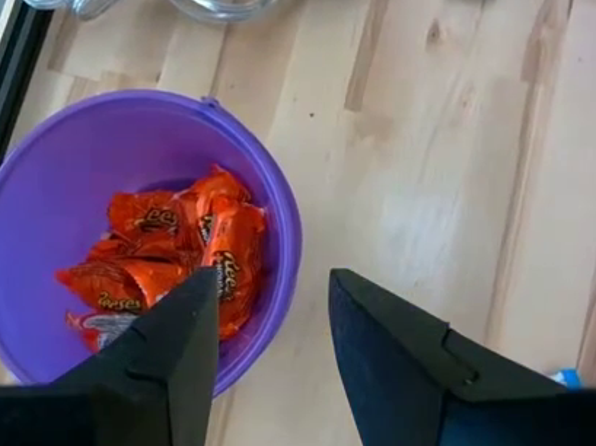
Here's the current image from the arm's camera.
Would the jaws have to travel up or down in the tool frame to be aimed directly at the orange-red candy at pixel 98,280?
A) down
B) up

A

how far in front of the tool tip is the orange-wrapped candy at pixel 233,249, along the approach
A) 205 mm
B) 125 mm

B

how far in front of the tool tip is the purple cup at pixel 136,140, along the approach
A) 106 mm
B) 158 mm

B

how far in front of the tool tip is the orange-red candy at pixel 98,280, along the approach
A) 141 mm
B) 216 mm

A

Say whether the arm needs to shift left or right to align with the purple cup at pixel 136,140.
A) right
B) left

B

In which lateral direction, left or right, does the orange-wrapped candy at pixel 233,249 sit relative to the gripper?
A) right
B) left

B

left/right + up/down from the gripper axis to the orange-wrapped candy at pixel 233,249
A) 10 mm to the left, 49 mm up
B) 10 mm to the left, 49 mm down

B

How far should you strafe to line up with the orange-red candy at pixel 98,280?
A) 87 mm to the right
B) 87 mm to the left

B

